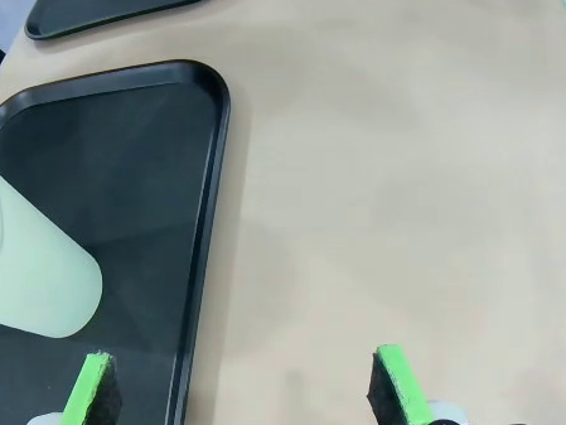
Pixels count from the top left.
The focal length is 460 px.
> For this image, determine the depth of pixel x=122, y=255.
about 29.4 cm
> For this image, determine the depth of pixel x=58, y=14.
about 45.1 cm
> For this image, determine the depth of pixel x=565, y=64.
about 30.4 cm
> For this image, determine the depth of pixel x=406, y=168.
about 28.8 cm
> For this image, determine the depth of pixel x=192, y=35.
about 38.4 cm
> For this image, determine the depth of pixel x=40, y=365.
about 26.9 cm
